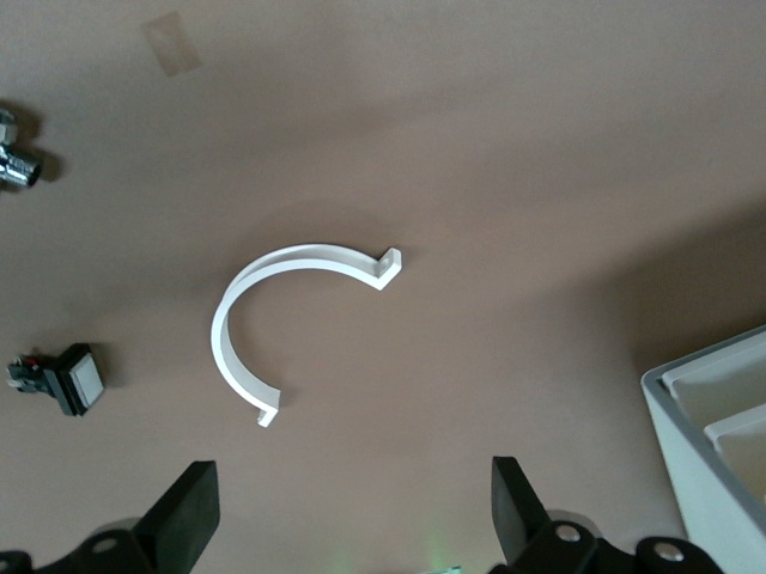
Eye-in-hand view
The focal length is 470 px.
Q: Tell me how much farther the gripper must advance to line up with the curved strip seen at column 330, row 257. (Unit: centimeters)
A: About 18.5cm, forward only.
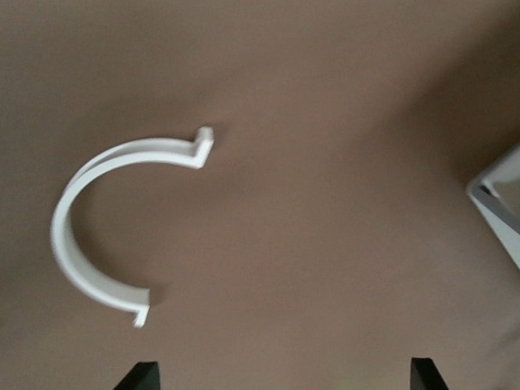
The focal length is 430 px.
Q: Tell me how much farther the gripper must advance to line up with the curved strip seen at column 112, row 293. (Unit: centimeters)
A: About 21.1cm, forward only.
